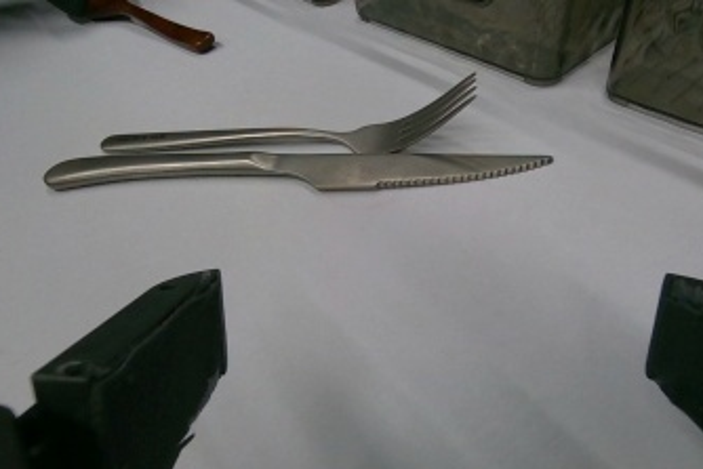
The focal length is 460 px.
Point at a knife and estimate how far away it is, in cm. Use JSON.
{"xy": [335, 173], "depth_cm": 19.3}
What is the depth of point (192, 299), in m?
0.076
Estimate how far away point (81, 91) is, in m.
0.280
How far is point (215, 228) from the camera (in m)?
0.186
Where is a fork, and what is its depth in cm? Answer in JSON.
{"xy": [384, 137], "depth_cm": 20.4}
